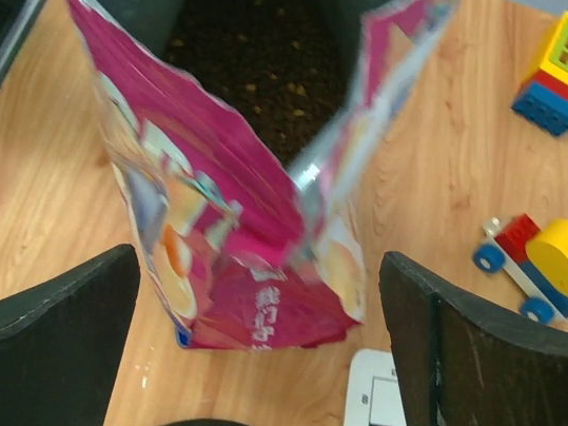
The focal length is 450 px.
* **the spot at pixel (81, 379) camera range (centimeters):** 11
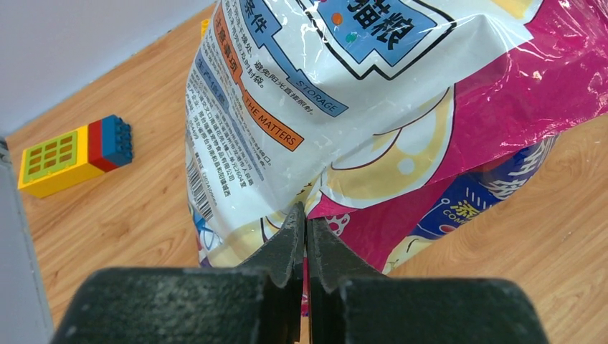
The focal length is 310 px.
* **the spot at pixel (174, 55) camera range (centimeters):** 49
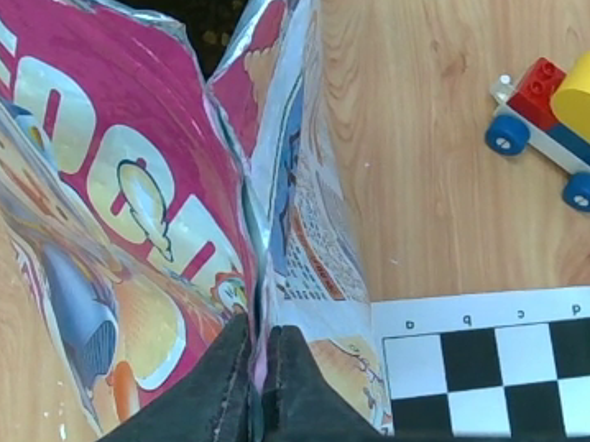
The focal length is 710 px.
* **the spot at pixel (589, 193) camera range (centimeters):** 46
